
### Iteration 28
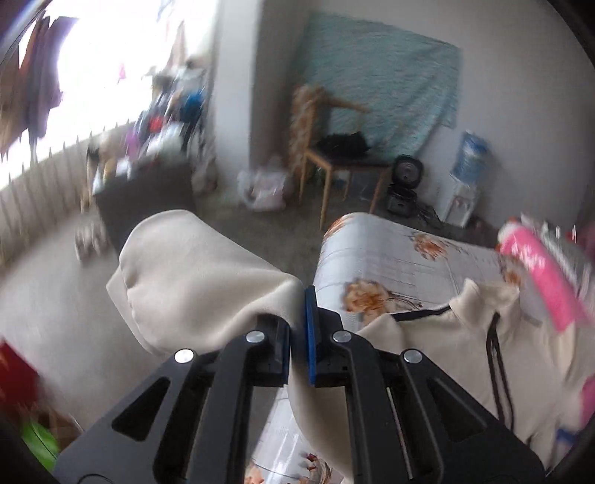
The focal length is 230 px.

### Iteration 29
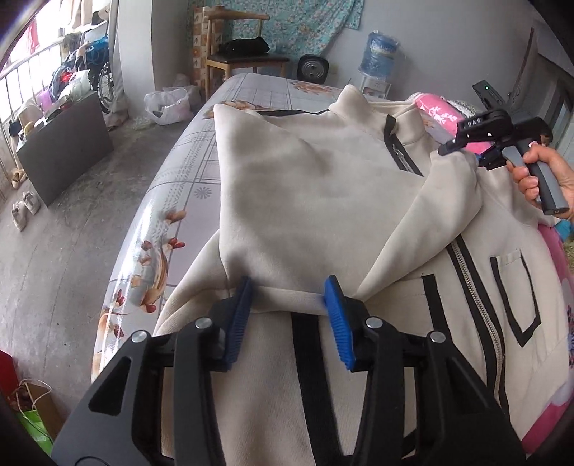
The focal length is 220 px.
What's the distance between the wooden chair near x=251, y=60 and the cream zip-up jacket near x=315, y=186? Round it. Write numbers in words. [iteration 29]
One hundred fifteen centimetres

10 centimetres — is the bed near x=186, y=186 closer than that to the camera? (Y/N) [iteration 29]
N

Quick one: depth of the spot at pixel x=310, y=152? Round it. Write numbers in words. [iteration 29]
Twenty-one centimetres

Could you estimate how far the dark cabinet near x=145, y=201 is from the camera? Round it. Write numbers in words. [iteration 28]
Ninety-seven centimetres

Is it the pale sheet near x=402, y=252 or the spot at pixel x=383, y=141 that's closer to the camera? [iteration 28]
The pale sheet near x=402, y=252

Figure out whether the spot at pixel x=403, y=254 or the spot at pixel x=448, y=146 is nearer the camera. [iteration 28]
The spot at pixel x=403, y=254

